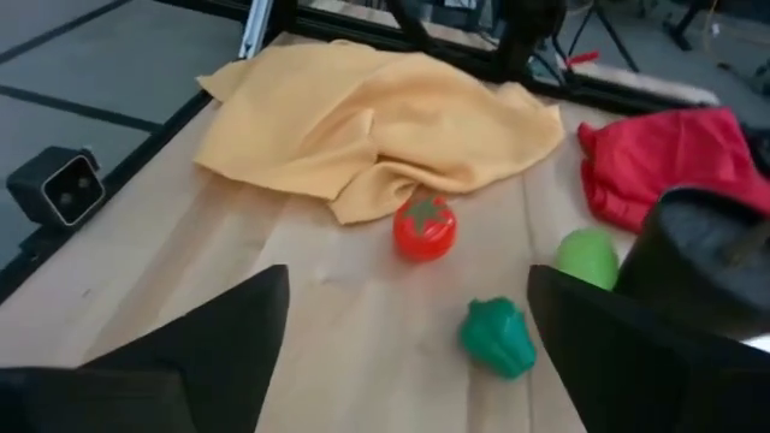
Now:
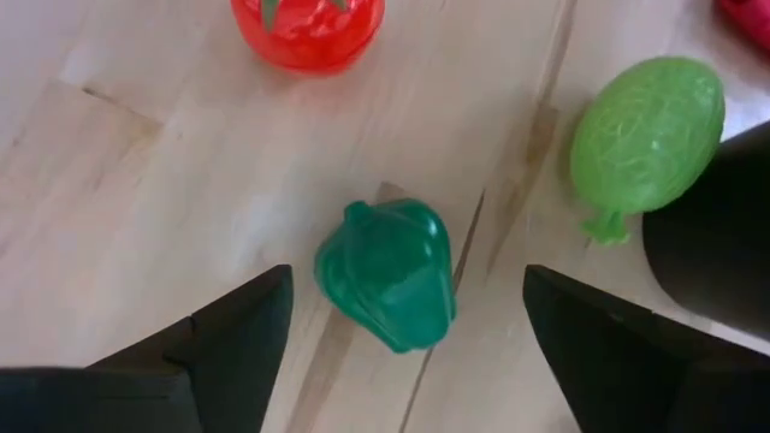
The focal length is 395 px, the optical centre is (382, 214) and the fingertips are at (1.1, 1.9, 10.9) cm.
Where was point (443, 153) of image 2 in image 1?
[496, 289]
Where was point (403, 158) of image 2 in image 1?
[478, 293]
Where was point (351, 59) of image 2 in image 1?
[446, 251]
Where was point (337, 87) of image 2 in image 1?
[435, 267]
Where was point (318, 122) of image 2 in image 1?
[432, 282]
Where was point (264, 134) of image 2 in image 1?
[409, 290]
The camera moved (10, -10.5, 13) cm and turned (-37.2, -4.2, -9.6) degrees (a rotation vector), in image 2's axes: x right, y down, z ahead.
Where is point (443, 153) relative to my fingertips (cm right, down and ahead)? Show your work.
In image 1: (496, 289)
Lens distortion: small
Corrected for the turn = (496, 289) rotated by (37.2, 4.2, 9.6) degrees = (547, 42)
Disparity in y = 42 - 153 = -111 px
Pixels from centre = 42 - 214 = -172 px
Depth = (focal length · move down - pixels from centre · move ahead) / disparity = (395 · (-10.5) - (-172) · 13) / (-111) = (-4147.5 - (-2236)) / (-111) = -1911.5 / (-111) = 17.2 cm
Right of the camera = (x - centre x) · depth / focal length = (443 - 382) · 17.2 / 395 = 2.7 cm
Down from the camera = (y - centre y) · depth / focal length = (153 - 214) · 17.2 / 395 = -2.7 cm
Offset = (right, down, depth) - fingertips = (2.7, -2.7, 17.2) - (1.1, 1.9, 10.9) = (1.6, -4.6, 6.3) cm
Between the fingers? no
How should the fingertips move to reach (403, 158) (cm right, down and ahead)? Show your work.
In image 1: (478, 293)
Lens distortion: small
Corrected for the turn = (478, 293) rotated by (37.2, 4.2, 9.6) degrees = (526, 43)
Disparity in x = 526 - 403 = 123 px
Pixels from centre = 526 - 382 = 144 px
Depth = (focal length · move right - pixels from centre · move ahead) / disparity = (395 · 10 - 144 · 13) / 123 = (3950 - 1872) / 123 = 2078 / 123 = 16.9 cm
Right of the camera = (x - centre x) · depth / focal length = (403 - 382) · 16.9 / 395 = 0.9 cm
Down from the camera = (y - centre y) · depth / focal length = (158 - 214) · 16.9 / 395 = -2.4 cm
Offset = (right, down, depth) - fingertips = (0.9, -2.4, 16.9) - (1.1, 1.9, 10.9) = (-0.2, -4.3, 6.0) cm
Between the fingers? no
